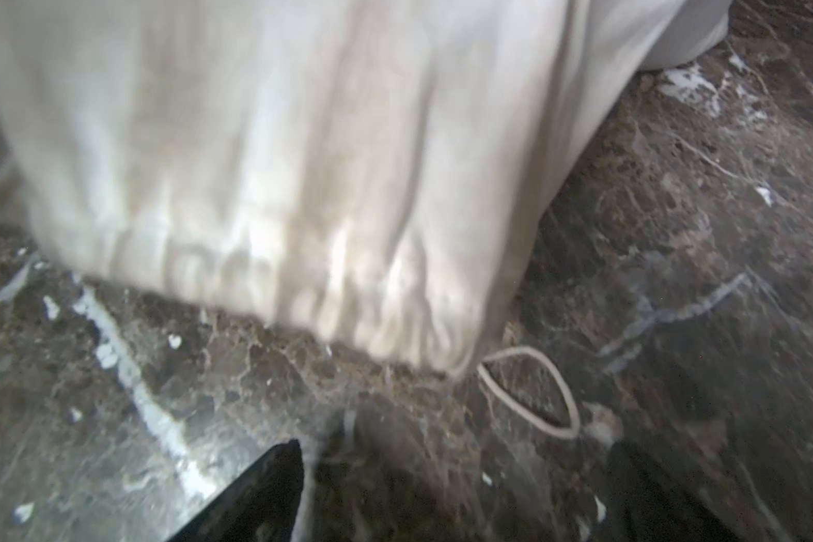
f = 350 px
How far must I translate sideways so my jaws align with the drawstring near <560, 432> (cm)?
4 cm right
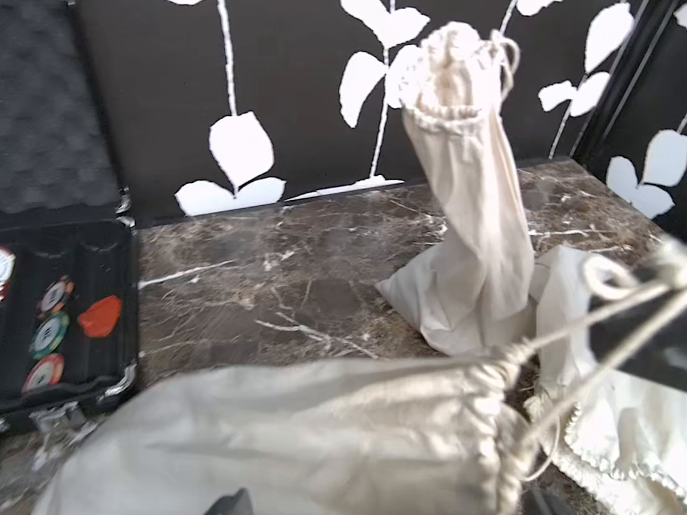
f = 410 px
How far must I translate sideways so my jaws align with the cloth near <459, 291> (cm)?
6 cm right
